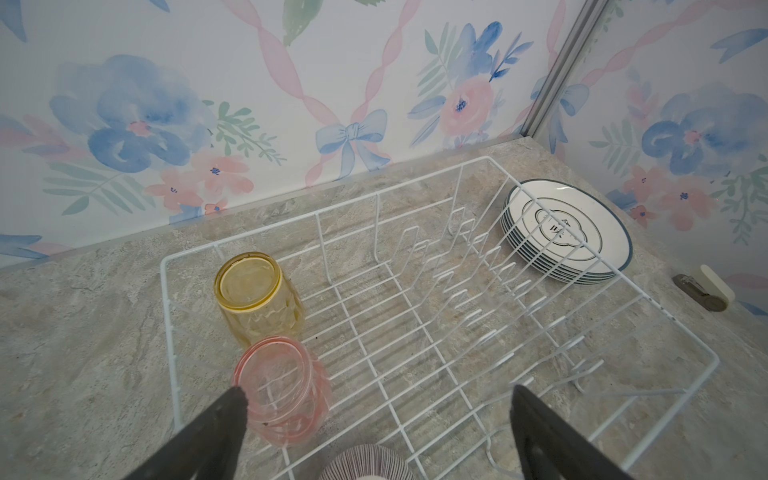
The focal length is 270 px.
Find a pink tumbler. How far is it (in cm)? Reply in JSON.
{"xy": [281, 375], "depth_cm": 22.4}
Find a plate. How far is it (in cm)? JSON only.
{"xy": [582, 212], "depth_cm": 48.9}
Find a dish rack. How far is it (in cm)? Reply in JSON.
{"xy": [438, 322], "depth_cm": 37.6}
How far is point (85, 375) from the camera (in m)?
0.303
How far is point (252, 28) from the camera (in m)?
0.334
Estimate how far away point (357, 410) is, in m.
0.307
